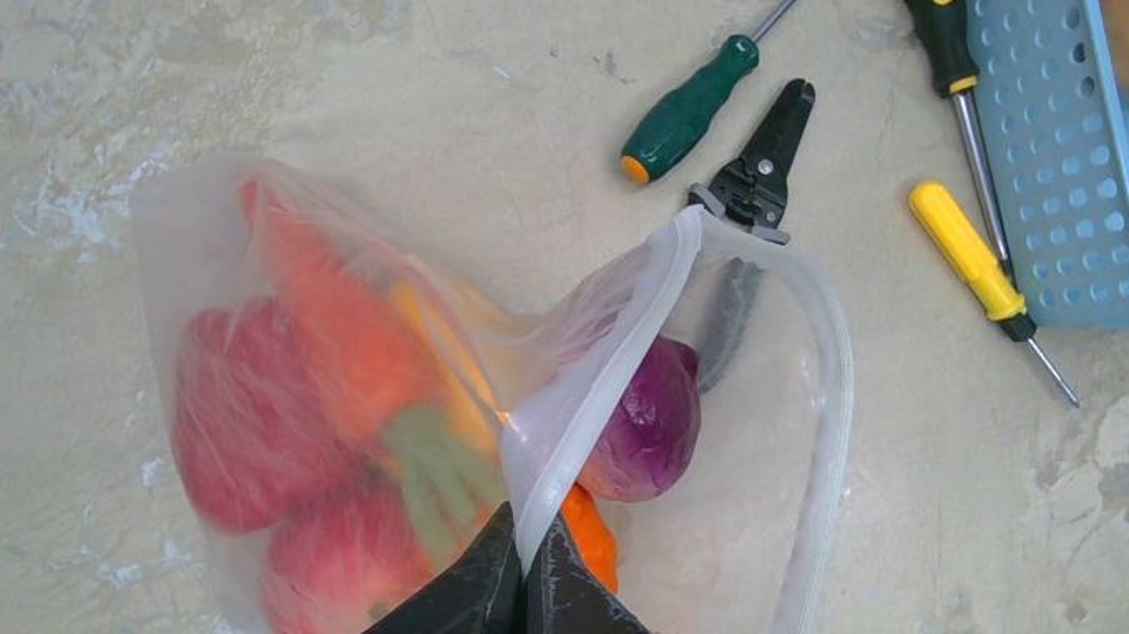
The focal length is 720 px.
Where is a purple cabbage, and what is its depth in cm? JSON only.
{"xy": [640, 457], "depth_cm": 24.5}
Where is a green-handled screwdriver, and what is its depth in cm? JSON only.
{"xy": [674, 125], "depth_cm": 32.8}
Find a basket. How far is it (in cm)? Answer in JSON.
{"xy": [1104, 213], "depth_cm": 31.2}
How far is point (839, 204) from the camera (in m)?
0.367
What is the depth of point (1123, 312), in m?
0.318
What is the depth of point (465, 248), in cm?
34.1
